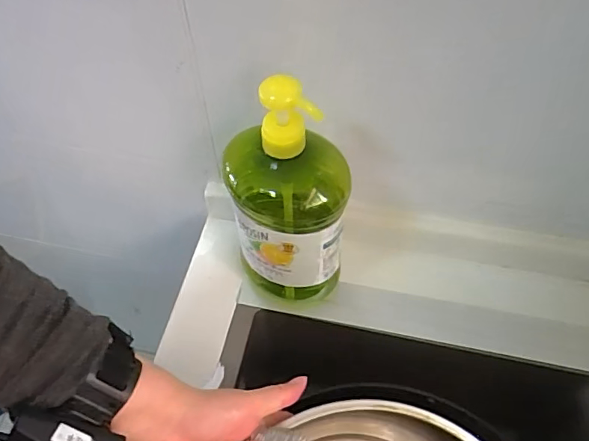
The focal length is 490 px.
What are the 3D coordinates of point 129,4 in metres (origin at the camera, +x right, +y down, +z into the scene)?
(-0.138, -0.180, 0.403)

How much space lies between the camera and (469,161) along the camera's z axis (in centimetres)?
52.2

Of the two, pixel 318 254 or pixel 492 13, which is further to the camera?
pixel 318 254

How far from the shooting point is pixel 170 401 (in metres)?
0.351

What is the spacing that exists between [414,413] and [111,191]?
17.45 inches

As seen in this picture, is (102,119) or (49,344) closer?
(49,344)

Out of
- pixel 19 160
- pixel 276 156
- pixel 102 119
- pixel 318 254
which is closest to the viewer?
pixel 276 156

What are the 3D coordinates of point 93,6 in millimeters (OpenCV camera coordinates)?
(-173, -185, 416)

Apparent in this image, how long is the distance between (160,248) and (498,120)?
469 millimetres

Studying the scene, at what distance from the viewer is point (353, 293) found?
558 mm

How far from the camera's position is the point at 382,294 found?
0.558 meters

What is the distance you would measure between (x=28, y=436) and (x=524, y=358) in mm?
455

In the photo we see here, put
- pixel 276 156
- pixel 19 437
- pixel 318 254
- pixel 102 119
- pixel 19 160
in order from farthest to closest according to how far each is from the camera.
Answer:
pixel 19 160
pixel 102 119
pixel 318 254
pixel 276 156
pixel 19 437

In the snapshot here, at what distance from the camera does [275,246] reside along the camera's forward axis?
46.0 cm

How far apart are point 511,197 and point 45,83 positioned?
50.1 cm

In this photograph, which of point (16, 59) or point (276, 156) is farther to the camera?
point (16, 59)

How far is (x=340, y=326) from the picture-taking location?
54.2 centimetres

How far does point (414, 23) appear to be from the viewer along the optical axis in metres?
0.423

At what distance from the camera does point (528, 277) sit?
56.7 cm

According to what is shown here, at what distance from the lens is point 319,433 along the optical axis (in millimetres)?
454

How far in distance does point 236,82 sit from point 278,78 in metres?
0.103

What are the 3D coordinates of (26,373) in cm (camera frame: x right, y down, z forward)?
(-17.2, 9.8, 30.7)

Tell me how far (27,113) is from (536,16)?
50.3cm
